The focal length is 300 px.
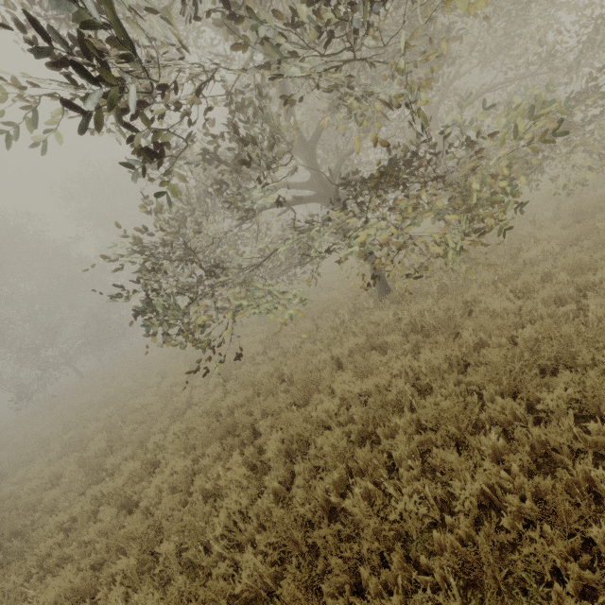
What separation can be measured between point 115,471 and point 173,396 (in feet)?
10.6

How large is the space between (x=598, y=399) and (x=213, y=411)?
8176 millimetres

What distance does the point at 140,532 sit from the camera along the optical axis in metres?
5.30

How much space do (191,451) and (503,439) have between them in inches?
270

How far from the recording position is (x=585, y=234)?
7.29 m

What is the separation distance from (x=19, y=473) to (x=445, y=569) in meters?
15.5

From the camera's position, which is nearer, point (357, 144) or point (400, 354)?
point (357, 144)

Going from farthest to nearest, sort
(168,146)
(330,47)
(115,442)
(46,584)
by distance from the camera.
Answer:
1. (115,442)
2. (330,47)
3. (46,584)
4. (168,146)

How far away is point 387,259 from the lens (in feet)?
19.1

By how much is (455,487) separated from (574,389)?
2.12 m

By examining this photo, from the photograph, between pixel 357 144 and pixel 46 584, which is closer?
pixel 357 144

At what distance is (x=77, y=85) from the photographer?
2.22 meters

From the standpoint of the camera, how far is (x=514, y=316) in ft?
20.0

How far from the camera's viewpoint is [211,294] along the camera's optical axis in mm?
7820

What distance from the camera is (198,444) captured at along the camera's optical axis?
7.23 m

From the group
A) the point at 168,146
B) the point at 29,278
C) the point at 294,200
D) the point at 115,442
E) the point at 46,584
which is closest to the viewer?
the point at 168,146

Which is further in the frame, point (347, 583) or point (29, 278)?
point (29, 278)

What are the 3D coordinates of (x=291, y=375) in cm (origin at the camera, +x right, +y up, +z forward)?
(-31, -212, 876)

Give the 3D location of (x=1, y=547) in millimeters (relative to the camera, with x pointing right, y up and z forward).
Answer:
(-7663, -6244, 7699)

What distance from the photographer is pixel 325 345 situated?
877 cm

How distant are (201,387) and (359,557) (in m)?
8.62

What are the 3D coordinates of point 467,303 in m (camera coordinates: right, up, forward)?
(4.19, -0.04, 7.68)

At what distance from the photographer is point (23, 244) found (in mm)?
25219
